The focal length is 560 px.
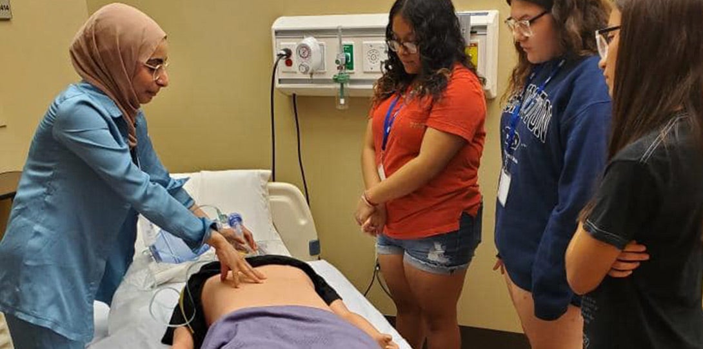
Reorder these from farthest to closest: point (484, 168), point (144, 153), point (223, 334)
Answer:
point (484, 168), point (144, 153), point (223, 334)

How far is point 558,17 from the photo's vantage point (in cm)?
127

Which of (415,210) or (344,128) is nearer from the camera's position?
(415,210)

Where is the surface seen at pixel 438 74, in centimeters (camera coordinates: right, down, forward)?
(25, -29, 164)

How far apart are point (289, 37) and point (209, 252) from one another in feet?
2.94

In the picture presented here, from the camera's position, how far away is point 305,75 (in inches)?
87.5

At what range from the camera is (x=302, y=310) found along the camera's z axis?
135 cm

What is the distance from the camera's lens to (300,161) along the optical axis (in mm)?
2461

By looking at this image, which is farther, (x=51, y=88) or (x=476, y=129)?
(x=51, y=88)

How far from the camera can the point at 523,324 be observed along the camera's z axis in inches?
59.8

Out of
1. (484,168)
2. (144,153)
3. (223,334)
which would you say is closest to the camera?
(223,334)

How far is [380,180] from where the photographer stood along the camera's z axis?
1.88 m

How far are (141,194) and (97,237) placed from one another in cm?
21

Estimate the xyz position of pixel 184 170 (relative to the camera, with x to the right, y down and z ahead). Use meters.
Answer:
(-0.78, -0.02, 2.63)

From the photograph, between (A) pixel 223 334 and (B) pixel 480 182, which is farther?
(B) pixel 480 182

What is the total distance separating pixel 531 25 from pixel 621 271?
608mm

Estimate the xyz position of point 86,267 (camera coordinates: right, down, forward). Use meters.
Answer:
(-0.68, 0.24, 1.44)

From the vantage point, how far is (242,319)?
1.32 m

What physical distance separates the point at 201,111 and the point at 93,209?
1.17 metres

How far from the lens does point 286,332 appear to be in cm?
127

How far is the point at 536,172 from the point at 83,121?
106cm

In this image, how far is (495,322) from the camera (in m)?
2.38

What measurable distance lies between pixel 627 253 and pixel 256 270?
928mm
